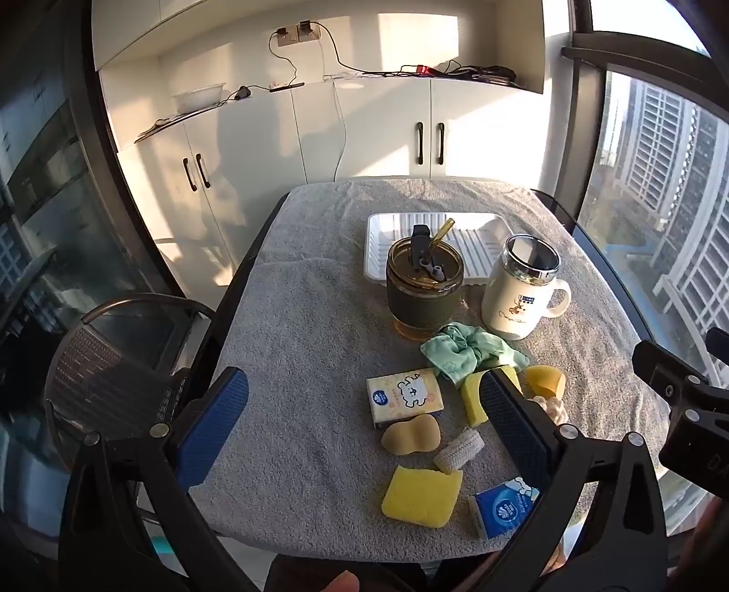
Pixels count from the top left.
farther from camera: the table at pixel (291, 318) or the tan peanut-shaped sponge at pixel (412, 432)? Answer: The table is the more distant one.
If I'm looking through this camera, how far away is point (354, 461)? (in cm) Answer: I'd estimate 25.6 centimetres.
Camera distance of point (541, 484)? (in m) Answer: Roughly 0.052 metres from the viewpoint.
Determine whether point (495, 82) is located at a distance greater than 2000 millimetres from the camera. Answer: nope
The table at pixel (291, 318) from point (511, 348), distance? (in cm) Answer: Somewhere around 30.4 centimetres.
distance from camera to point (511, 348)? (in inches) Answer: Approximately 12.1 inches.
